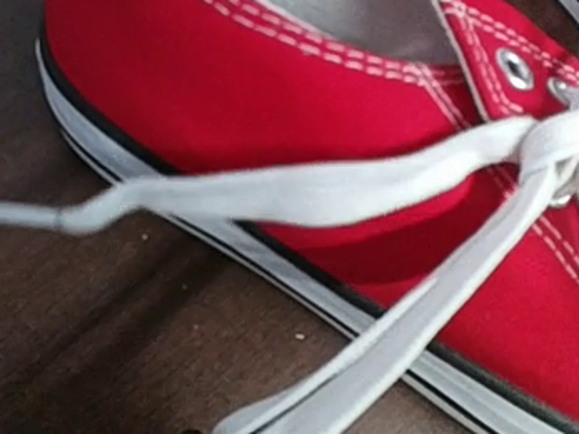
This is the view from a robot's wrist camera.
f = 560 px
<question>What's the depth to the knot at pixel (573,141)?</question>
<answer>roughly 3.5in</answer>
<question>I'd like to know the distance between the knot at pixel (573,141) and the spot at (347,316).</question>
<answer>roughly 2.2in</answer>
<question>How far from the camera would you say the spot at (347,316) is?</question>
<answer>roughly 4.6in</answer>
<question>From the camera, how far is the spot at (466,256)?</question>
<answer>roughly 3.3in</answer>
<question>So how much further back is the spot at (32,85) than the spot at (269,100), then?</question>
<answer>roughly 1.8in</answer>
